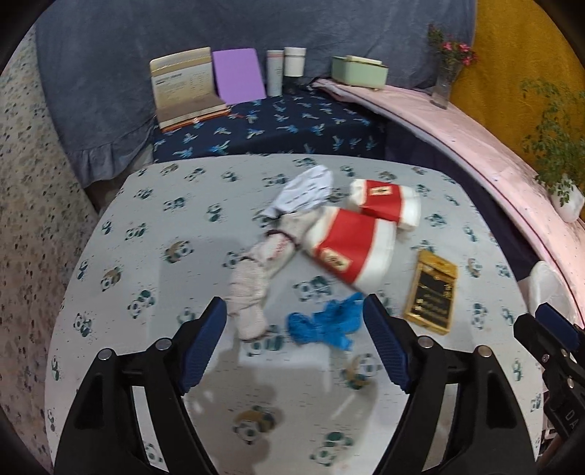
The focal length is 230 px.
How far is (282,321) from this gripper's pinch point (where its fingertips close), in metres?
0.08

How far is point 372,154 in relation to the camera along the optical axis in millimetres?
733

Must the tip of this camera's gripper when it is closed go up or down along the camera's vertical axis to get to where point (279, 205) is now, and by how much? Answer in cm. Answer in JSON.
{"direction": "up", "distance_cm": 6.9}

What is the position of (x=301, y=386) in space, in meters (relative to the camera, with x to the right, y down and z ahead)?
(0.007, 0.124, 0.158)

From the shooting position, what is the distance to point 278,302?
20.8 cm

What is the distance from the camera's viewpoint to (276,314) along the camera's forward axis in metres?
0.20

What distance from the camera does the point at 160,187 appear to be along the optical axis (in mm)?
322

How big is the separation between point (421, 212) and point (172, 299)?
34.7 centimetres

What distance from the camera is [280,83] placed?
0.71 metres

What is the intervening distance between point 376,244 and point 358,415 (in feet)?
0.54

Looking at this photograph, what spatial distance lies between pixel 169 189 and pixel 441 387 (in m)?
0.39

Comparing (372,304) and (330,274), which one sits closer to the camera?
(372,304)

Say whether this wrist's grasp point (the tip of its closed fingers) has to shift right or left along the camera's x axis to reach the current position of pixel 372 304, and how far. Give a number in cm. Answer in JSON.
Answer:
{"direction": "right", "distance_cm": 3.9}

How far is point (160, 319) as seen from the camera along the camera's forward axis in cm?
18.4

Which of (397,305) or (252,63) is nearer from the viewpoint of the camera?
(397,305)

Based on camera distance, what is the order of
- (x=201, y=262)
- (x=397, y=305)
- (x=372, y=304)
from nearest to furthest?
1. (x=372, y=304)
2. (x=397, y=305)
3. (x=201, y=262)

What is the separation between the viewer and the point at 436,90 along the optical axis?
29.59 inches

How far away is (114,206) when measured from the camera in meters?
0.29

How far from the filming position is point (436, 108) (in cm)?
74.4

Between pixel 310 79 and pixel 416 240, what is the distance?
2.732 feet

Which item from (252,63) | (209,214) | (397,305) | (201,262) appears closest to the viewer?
(397,305)

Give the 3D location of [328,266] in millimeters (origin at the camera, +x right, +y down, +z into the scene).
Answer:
(34, 29, 218)

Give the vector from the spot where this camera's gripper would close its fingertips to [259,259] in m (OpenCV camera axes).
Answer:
(-0.029, -0.015, 0.065)

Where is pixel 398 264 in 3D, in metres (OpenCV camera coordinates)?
(0.122, 0.032, 0.241)

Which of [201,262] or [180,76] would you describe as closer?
[201,262]

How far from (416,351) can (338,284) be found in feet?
0.51

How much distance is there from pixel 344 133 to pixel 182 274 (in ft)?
1.95
